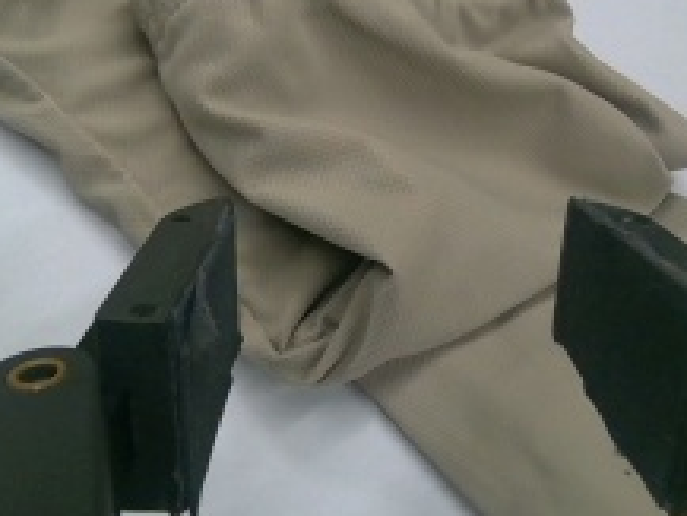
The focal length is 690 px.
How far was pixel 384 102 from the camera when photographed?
178 millimetres

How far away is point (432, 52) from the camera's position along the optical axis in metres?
0.175

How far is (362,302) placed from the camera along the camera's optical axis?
0.489ft

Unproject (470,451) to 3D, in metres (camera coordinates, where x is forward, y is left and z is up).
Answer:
(0.166, -0.030, -0.046)

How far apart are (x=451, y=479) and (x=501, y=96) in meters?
0.099

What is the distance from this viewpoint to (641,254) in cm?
8.6

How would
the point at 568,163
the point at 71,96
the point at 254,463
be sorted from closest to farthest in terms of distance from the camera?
the point at 254,463, the point at 71,96, the point at 568,163

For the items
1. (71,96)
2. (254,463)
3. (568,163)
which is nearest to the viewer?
(254,463)

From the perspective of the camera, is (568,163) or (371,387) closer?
(371,387)

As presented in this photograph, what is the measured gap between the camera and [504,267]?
0.573 ft

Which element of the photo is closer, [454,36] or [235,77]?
[235,77]

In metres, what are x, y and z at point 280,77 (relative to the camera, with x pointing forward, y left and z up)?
(0.164, 0.015, 0.043)

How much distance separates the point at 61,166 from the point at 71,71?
0.026 meters

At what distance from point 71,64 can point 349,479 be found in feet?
0.414

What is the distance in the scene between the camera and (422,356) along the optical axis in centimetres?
16.9

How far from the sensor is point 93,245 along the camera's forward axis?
0.166m

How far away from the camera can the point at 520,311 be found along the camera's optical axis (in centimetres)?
18.2

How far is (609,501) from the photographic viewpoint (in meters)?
0.166

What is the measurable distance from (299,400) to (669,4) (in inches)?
9.31

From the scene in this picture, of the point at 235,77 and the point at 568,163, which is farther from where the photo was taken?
the point at 568,163

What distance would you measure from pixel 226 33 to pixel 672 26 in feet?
0.671

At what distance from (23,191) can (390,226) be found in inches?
3.57

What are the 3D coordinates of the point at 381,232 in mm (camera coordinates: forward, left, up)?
(151, -8, 6)
